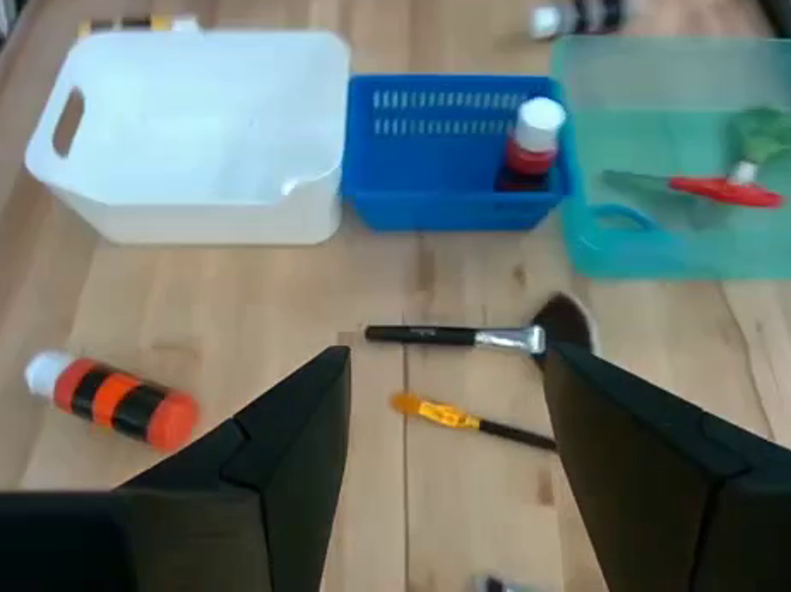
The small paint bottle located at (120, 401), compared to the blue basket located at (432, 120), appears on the left side in the image.
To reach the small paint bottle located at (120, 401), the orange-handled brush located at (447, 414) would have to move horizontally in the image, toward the left.
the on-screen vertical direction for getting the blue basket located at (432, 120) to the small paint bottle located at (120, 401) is down
